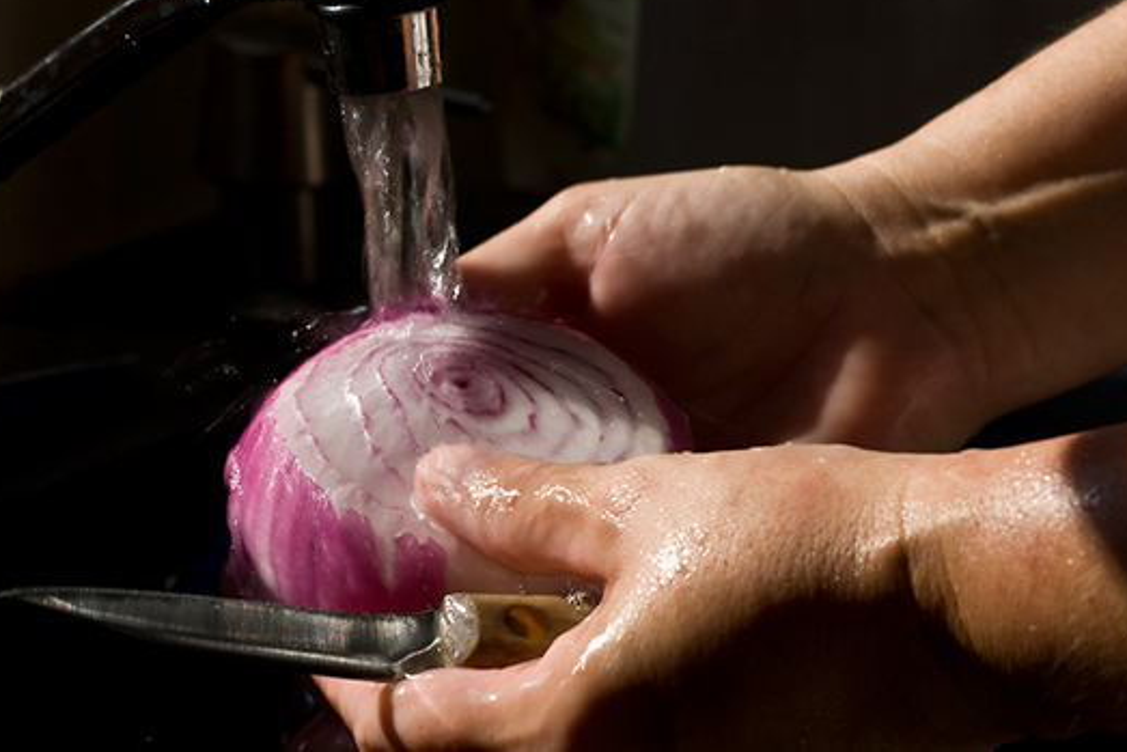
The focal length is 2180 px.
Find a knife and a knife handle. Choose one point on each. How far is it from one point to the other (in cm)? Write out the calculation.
Knife: at (332, 628), depth: about 51.4 cm
Knife handle: at (505, 628), depth: about 52.9 cm
Offset in the image plane: about 4.0 cm
Depth offset = 52.9 - 51.4 = 1.5 cm
Total distance = sqrt(offset in the image plane^2 + depth offset^2) = sqrt(4.0^2 + 1.5^2) = 4.3 cm
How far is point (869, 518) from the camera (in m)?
0.522
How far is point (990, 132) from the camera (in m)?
0.716
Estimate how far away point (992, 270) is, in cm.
72.1
